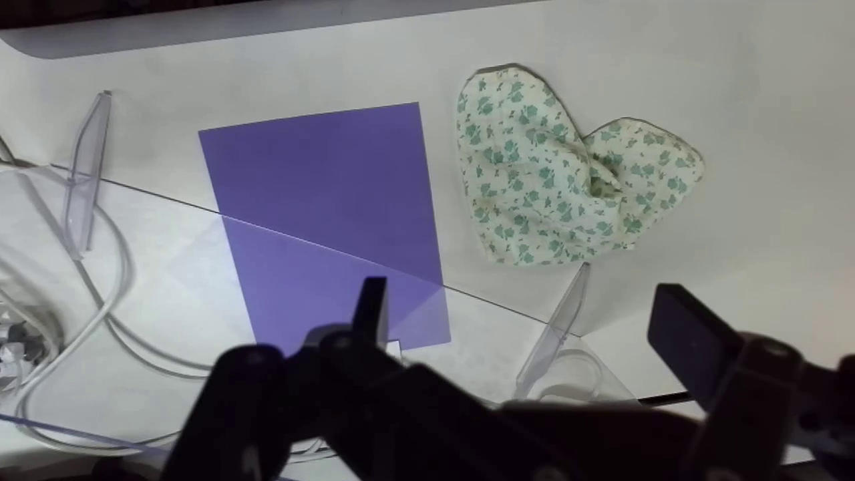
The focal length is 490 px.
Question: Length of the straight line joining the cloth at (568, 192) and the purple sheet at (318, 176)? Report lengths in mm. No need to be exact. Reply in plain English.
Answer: The vector from the cloth at (568, 192) to the purple sheet at (318, 176) has a length of 305 mm.

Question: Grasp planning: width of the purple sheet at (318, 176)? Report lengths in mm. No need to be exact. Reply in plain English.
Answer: For the purple sheet at (318, 176), the width is 256 mm.

